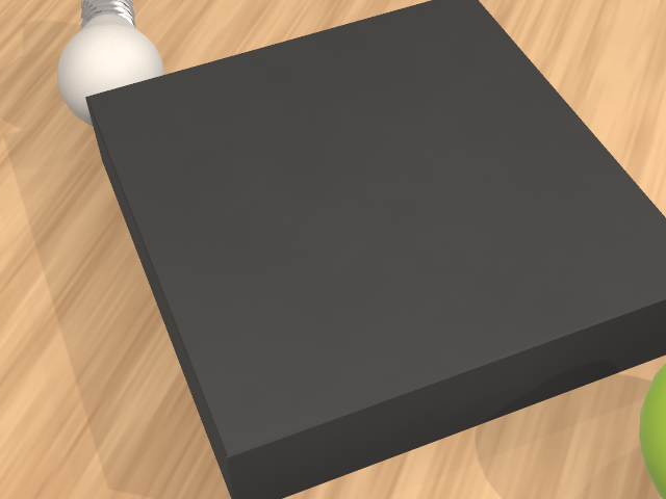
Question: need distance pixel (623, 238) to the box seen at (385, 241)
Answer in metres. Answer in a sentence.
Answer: The vector from pixel (623, 238) to the box seen at (385, 241) has a length of 0.087 m.

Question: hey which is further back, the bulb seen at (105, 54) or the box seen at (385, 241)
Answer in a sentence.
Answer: Of the pair the bulb seen at (105, 54) and the box seen at (385, 241), the one farther out is the bulb.

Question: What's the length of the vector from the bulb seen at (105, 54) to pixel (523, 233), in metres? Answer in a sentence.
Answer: The distance separating the bulb seen at (105, 54) and pixel (523, 233) is roughly 0.200 m.

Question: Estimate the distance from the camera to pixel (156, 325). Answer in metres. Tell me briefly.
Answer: The camera is separated from pixel (156, 325) by 0.422 m.

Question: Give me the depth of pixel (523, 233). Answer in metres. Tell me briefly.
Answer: The distance between the lens and pixel (523, 233) is 0.395 m.

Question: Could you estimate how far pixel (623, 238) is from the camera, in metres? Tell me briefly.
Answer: From the lens, pixel (623, 238) is about 0.392 m away.

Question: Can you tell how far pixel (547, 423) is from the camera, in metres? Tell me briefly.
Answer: The distance from the camera to pixel (547, 423) is 0.387 m.

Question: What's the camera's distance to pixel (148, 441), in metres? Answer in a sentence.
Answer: By my estimate, pixel (148, 441) is 0.387 m from the camera.

